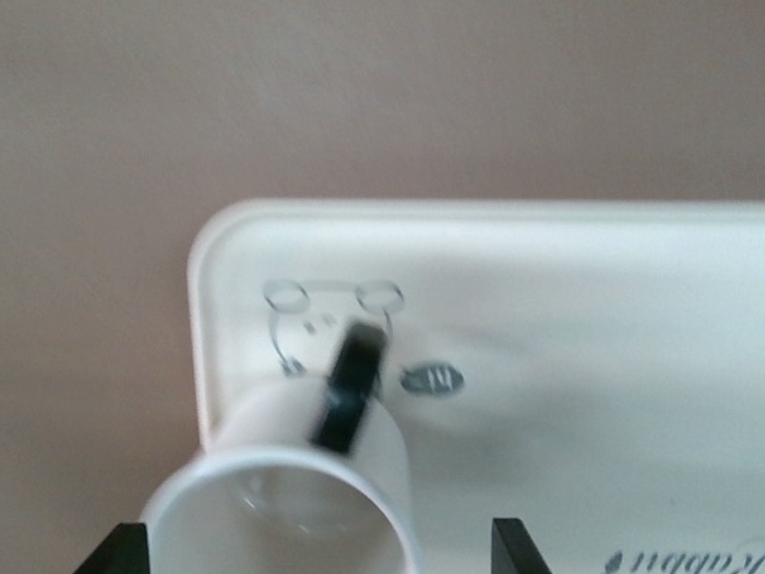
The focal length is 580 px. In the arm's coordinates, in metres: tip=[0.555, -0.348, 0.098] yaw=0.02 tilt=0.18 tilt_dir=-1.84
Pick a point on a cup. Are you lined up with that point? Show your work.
Cup: pixel (287, 562)
Spot straight below the gripper: (348, 391)
Error right in the picture ≈ -0.027 m
Error up in the picture ≈ -0.069 m
Picture right, in the arm's axes = (cos(yaw), sin(yaw)) = (cos(0.02), sin(0.02)) = (1.000, 0.020)
Picture up, in the arm's axes = (-sin(yaw), cos(yaw)) = (-0.020, 1.000)
Move = error right · picture right + error up · picture up = -0.027 · (1.000, 0.020) + (-0.069) · (-0.020, 1.000) = (-0.026, -0.070) m
Target = tip + move = (0.555, -0.348) + (-0.026, -0.070) = (0.529, -0.418) m
Distance to move = √((-0.026)² + (-0.070)²) = 0.075 m
Lined up (within 0.02 m)? 0.075 ≥ 0.02, so no
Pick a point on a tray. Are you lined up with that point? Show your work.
Tray: pixel (611, 373)
Spot straight below the gripper: (348, 391)
Error right in the picture ≈ 0.117 m
Error up in the picture ≈ 0.009 m
Picture right, in the arm's axes = (cos(yaw), sin(yaw)) = (cos(0.02), sin(0.02)) = (1.000, 0.020)
Picture up, in the arm's axes = (-sin(yaw), cos(yaw)) = (-0.020, 1.000)
Move = error right · picture right + error up · picture up = 0.117 · (1.000, 0.020) + 0.009 · (-0.020, 1.000) = (0.117, 0.011) m
Target = tip + move = (0.555, -0.348) + (0.117, 0.011) = (0.672, -0.337) m
Distance to move = √(0.117² + 0.011²) = 0.118 m
Lined up (within 0.02 m)? 0.118 ≥ 0.02, so no
